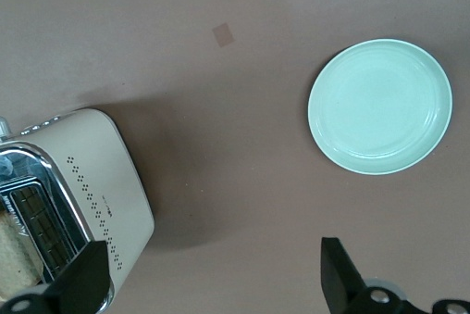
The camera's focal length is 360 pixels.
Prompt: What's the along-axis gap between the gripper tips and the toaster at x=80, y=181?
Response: 11 in

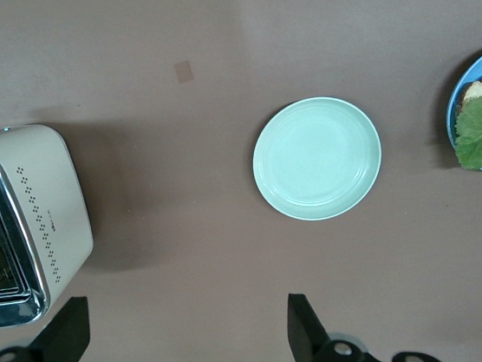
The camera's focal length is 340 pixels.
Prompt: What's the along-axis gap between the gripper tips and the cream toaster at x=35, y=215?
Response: 10 in

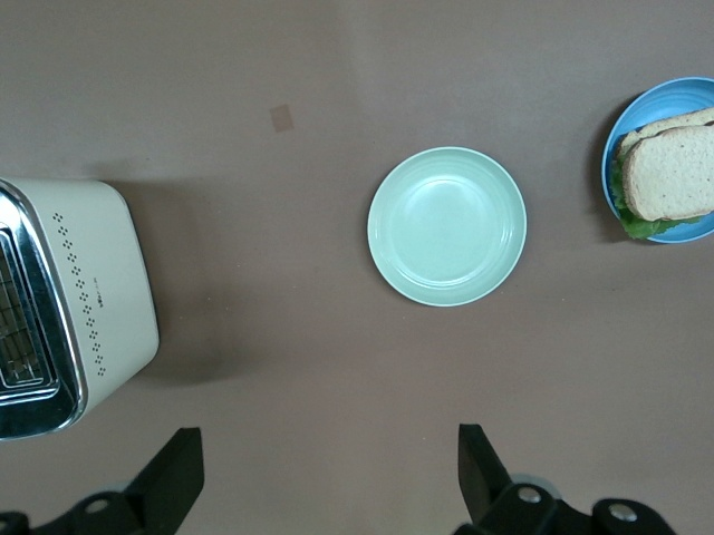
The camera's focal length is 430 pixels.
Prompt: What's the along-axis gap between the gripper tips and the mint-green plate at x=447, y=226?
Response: 16 in

